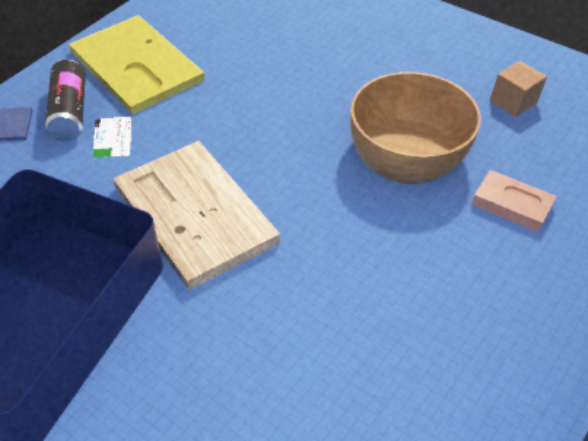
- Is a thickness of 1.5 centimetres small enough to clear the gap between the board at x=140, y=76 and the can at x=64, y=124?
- yes
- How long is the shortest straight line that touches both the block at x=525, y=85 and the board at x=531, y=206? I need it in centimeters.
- roughly 14.7 centimetres
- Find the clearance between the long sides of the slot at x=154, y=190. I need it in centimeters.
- roughly 3.1 centimetres
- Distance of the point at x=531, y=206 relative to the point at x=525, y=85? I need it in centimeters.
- roughly 21.5 centimetres
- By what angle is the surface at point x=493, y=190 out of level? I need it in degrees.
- roughly 0 deg
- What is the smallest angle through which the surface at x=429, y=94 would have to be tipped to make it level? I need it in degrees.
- roughly 81 deg
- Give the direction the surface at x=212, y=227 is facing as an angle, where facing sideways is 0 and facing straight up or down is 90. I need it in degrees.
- roughly 90 deg
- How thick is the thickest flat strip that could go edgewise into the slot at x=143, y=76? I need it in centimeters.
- roughly 3.6 centimetres
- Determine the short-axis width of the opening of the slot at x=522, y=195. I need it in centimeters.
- roughly 2.2 centimetres
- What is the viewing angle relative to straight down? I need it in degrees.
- roughly 41 deg
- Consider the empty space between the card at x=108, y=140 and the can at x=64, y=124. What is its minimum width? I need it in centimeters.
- roughly 2.0 centimetres
